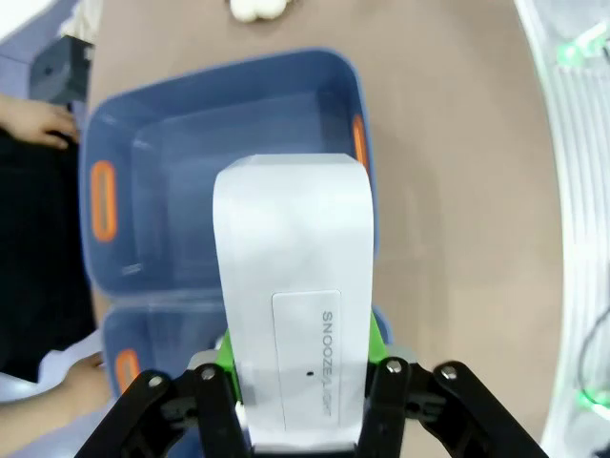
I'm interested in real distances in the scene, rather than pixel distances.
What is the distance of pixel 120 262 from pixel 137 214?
0.221ft

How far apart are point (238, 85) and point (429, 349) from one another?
1.135 ft

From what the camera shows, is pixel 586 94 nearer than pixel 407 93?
No

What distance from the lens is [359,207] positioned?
0.09 metres

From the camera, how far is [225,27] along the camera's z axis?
0.38 meters

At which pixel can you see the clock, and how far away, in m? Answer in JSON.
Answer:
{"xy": [291, 287], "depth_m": 0.099}

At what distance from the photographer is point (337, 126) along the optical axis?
1.176ft

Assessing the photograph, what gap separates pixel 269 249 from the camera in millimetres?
95

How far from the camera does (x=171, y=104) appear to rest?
1.119 feet

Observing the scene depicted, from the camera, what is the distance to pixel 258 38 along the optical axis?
373mm

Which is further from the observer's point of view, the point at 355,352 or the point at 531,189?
the point at 531,189

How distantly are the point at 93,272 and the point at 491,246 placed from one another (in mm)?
419

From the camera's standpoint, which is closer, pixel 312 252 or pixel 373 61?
pixel 312 252

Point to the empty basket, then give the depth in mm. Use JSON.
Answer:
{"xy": [182, 200], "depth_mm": 379}

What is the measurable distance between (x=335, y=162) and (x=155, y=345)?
362 mm

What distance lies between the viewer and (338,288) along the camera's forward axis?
0.10 metres

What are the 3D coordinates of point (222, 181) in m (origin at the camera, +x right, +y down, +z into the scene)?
(-0.023, -0.015, 0.095)

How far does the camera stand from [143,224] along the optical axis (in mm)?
382

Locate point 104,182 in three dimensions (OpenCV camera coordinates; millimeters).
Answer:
(-217, -56, 328)
